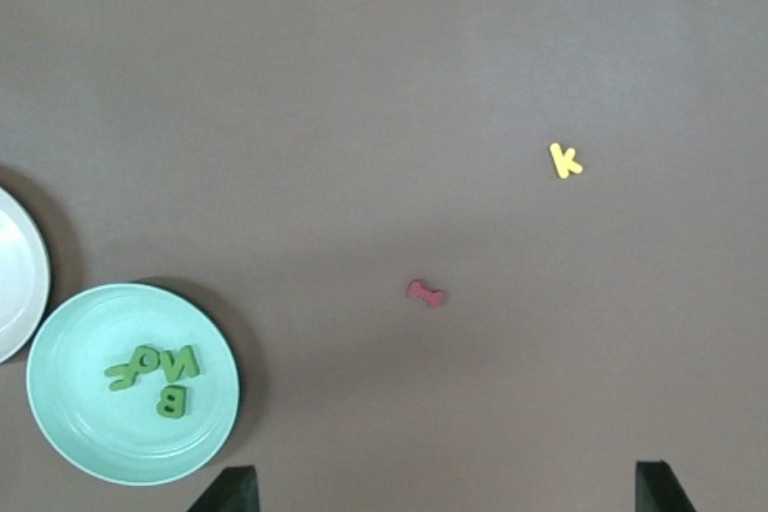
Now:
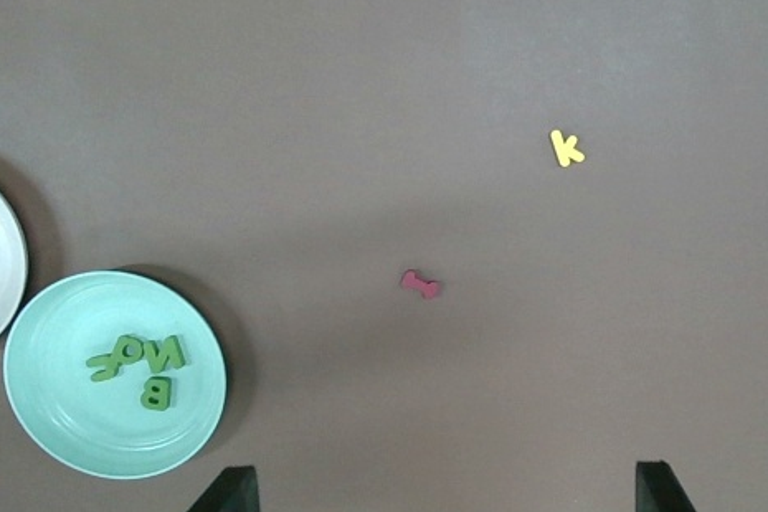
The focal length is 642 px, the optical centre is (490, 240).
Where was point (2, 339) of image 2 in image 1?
[25, 349]
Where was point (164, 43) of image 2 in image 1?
[180, 66]
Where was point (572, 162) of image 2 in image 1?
[571, 174]
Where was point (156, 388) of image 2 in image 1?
[171, 397]
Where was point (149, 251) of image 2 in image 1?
[165, 264]
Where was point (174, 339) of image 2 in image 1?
[189, 349]
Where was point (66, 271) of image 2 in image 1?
[87, 284]
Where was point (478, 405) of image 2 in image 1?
[483, 411]
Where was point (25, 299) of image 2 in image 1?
[48, 311]
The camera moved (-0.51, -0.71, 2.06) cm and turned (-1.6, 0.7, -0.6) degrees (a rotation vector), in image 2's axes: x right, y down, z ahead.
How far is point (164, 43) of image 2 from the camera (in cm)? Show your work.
In image 1: (180, 66)
Lens distortion: small
Corrected for the turn = (180, 66) rotated by (1.6, -0.7, 0.6) degrees = (170, 42)
Disparity in x = 170 - 164 = 6 px, too small to triangulate
Depth by eye ~ 55.0 cm
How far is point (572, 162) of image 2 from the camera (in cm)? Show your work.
In image 1: (571, 174)
Lens distortion: small
Corrected for the turn = (571, 174) rotated by (1.6, -0.7, 0.6) degrees = (564, 157)
Disparity in x = 564 - 572 = -8 px, too small to triangulate
Depth by eye ~ 57.5 cm
